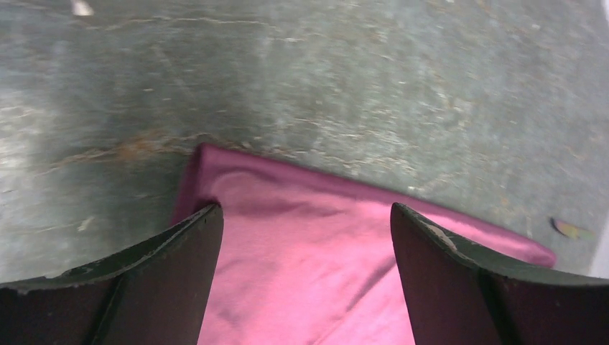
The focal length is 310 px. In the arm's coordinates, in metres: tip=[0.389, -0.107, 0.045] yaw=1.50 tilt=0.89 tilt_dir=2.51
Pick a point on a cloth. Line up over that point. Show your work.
Cloth: at (307, 285)
Spot straight below the gripper: (272, 198)
Error right in the picture ≈ 0.026 m
Error up in the picture ≈ -0.063 m
Picture right, in the arm's axes = (cos(yaw), sin(yaw)) = (cos(1.50), sin(1.50)) = (0.071, 0.997)
Picture up, in the arm's axes = (-sin(yaw), cos(yaw)) = (-0.997, 0.071)
Move = error right × picture right + error up × picture up = 0.026 × (0.071, 0.997) + (-0.063) × (-0.997, 0.071) = (0.065, 0.021) m
Target = tip + move = (0.389, -0.107) + (0.065, 0.021) = (0.454, -0.086) m
Length of the move = √(0.065² + 0.021²) = 0.068 m
Already lined up (within 0.02 m)? 0.068 ≥ 0.02, so no
